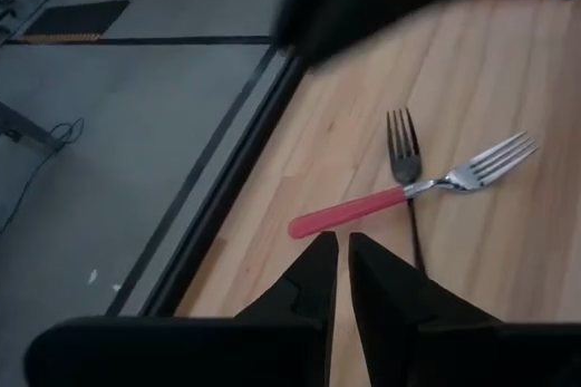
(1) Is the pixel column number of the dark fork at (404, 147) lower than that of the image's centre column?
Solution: No
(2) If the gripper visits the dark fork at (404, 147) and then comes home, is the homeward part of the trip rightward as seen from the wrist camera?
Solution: No
